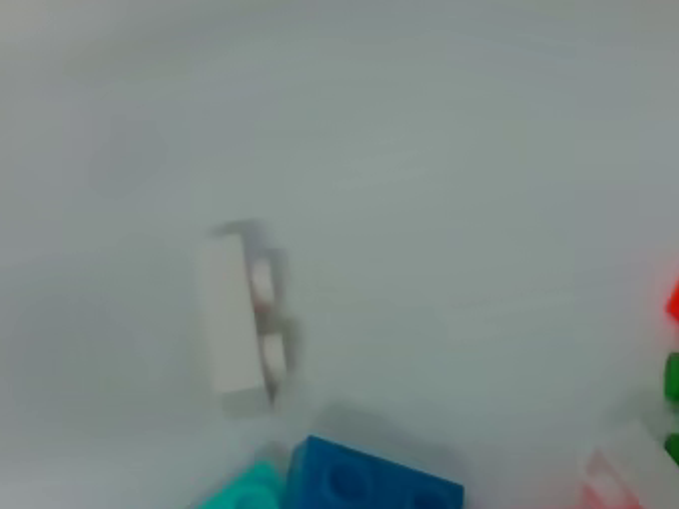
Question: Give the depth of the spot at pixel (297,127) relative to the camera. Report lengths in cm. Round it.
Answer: about 26 centimeters

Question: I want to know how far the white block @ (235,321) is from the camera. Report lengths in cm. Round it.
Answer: about 23 centimeters

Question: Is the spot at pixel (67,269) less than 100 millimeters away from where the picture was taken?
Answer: nope

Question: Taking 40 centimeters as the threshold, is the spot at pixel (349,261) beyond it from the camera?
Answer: nope

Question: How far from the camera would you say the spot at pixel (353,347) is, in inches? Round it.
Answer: about 9 inches

